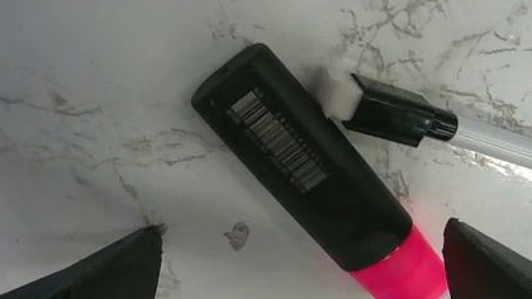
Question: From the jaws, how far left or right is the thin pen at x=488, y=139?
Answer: 5.7 cm to the right

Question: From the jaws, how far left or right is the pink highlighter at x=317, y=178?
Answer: 0.5 cm to the right

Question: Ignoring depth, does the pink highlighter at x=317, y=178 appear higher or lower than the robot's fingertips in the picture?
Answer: higher

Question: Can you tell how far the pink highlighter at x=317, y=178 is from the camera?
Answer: 13.5 cm

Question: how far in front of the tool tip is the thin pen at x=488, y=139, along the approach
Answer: 2.2 cm

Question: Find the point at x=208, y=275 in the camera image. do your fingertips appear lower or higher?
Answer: higher

